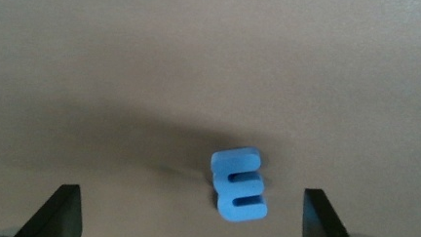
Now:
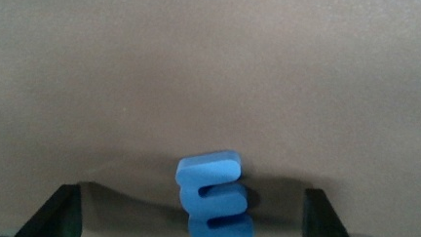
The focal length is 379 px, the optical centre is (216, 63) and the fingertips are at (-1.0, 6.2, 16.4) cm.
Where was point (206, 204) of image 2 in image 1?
[233, 187]
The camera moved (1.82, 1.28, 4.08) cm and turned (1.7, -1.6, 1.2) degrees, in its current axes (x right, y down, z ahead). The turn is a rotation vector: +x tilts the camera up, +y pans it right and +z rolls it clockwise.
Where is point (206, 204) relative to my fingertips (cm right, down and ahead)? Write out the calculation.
Match in image 1: (233, 187)
Lens distortion: small
Corrected for the turn = (233, 187) rotated by (-1.7, 1.6, -1.2) degrees = (247, 199)
Parallax in x = 247 − 206 = 41 px
Pixels from centre = 247 − 216 = 31 px
Depth = (focal length × move right − pixels from centre × move ahead) / parallax = (379 × 1.82 − 31 × 4.08) / 41 = (689.78 − 126.48) / 41 = 563.3 / 41 = 13.7 cm
Right of the camera = (x − centre x) × depth / focal length = (206 − 216) × 13.7 / 379 = -0.4 cm
Down from the camera = (y − centre y) × depth / focal length = (204 − 63) × 13.7 / 379 = 5.1 cm
From the fingertips = (right, down, depth) − fingertips = (-0.4, 5.1, 13.7) − (-1.0, 6.2, 16.4) = (0.6, -1.1, -2.7) cm
Between the fingers? maybe
